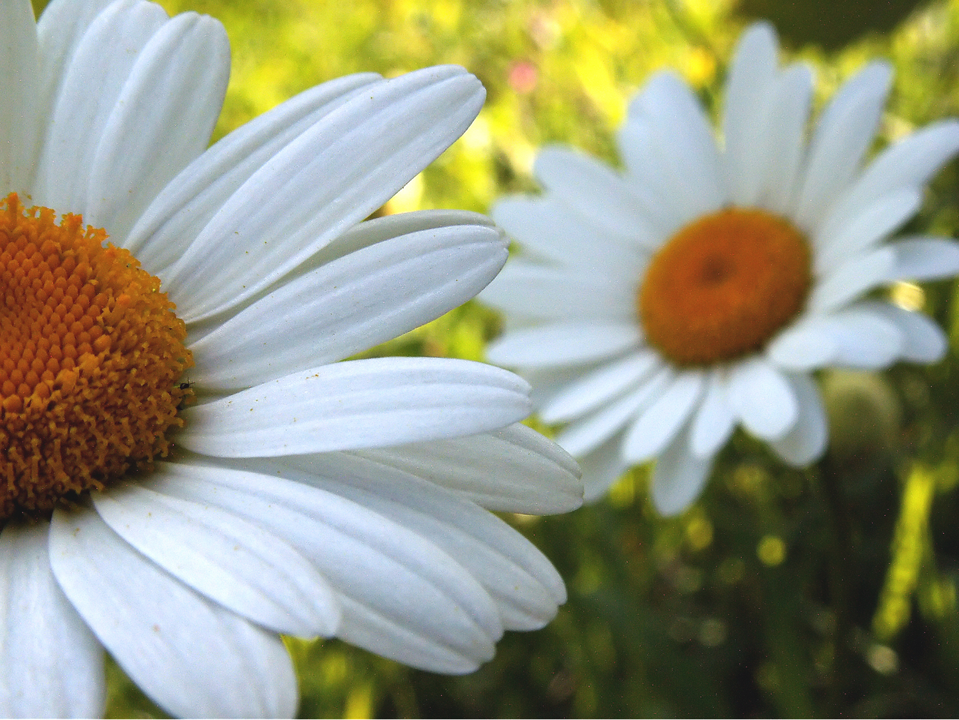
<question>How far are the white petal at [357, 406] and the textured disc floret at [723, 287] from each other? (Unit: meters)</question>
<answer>0.062 meters.</answer>
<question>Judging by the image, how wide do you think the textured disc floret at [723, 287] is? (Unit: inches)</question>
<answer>0.7 inches.</answer>
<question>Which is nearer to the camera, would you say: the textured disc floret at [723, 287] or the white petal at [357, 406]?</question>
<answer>The white petal.</answer>
